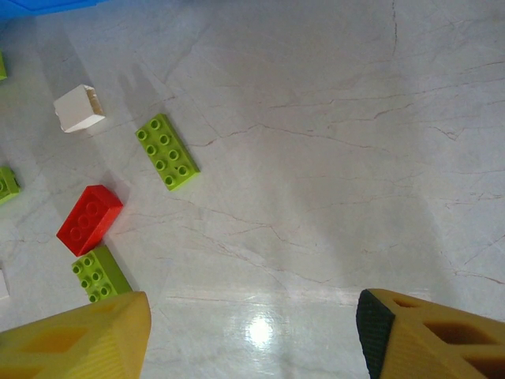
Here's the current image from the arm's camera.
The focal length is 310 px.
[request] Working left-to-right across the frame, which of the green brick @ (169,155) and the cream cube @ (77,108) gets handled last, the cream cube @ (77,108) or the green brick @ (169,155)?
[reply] the green brick
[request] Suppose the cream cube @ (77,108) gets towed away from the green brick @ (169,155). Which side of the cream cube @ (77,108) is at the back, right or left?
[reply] right
